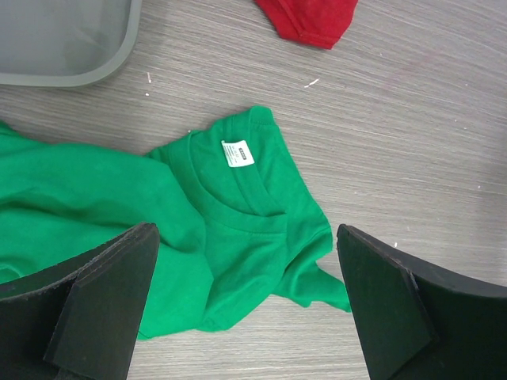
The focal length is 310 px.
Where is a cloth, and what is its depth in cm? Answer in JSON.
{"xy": [245, 235], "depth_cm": 33.6}
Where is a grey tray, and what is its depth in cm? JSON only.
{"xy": [57, 43], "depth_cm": 28.9}
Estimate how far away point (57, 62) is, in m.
0.290
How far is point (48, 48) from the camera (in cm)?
28.7
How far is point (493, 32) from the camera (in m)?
0.466
